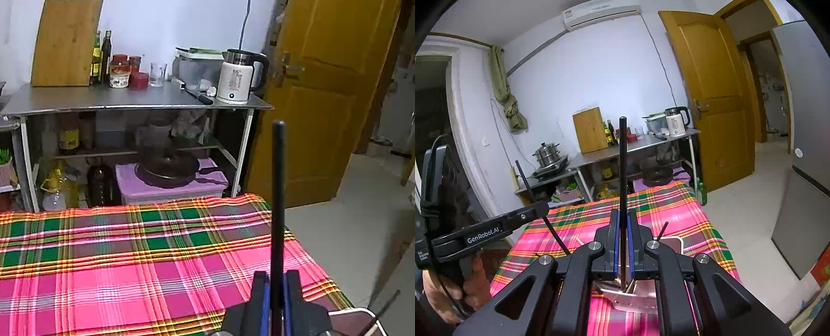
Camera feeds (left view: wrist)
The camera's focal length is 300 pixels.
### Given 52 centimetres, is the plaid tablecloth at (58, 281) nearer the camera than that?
Yep

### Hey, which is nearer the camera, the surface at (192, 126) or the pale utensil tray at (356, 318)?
The pale utensil tray at (356, 318)

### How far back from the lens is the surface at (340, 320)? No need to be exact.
Roughly 25 centimetres

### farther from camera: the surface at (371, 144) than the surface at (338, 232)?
Yep

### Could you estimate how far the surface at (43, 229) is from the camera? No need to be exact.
Roughly 49 centimetres

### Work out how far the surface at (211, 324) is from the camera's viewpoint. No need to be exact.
Roughly 37 centimetres

